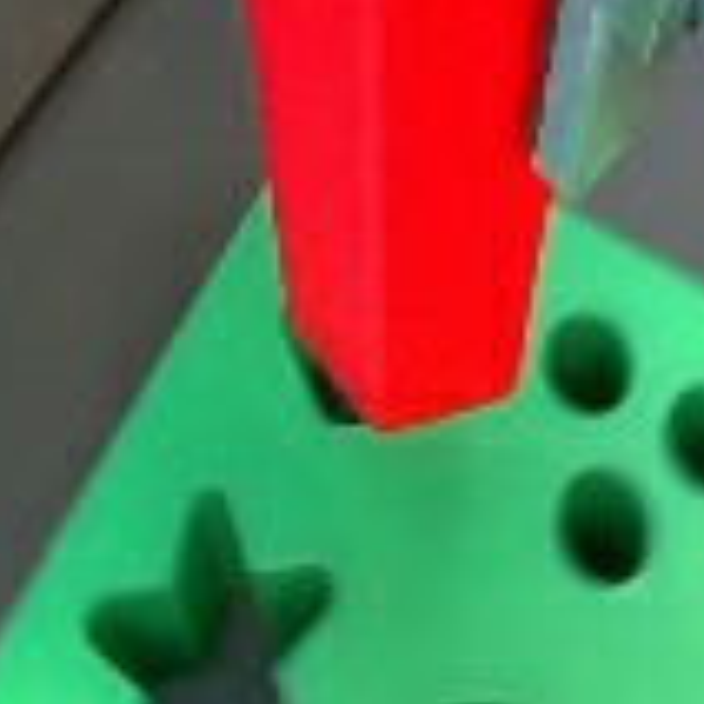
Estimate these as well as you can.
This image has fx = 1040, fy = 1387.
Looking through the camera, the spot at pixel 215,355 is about 26 centimetres away.
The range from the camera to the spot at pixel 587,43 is 12 centimetres.
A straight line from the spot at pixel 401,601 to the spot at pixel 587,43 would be 14 centimetres long.
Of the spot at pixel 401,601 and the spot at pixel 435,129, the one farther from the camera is the spot at pixel 401,601.
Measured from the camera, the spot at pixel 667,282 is 26 centimetres away.
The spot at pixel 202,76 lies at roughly 36 centimetres from the camera.
